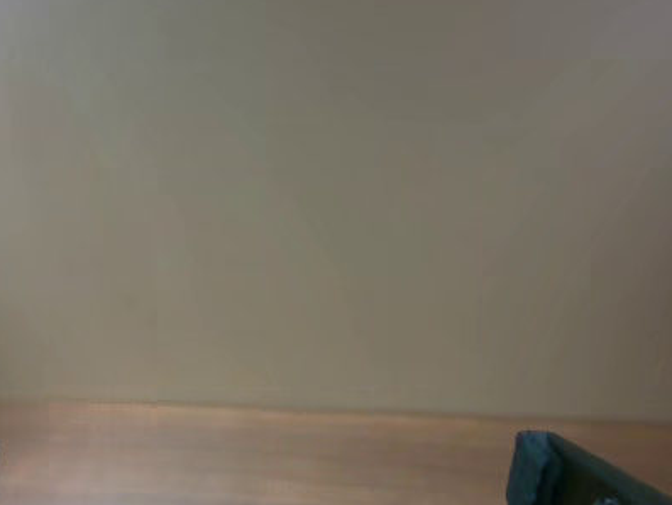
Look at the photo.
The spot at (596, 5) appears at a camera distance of 0.562 metres.
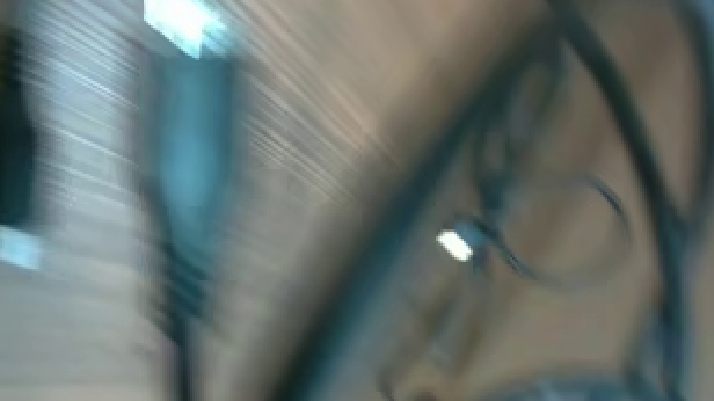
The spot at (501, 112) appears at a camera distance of 0.398 metres.
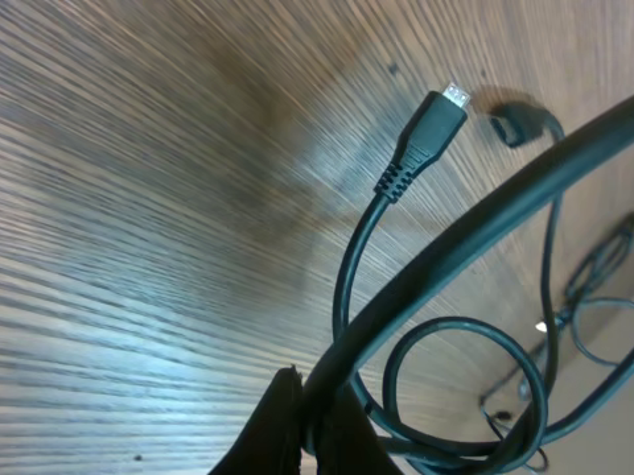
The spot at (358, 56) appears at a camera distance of 0.144 metres.
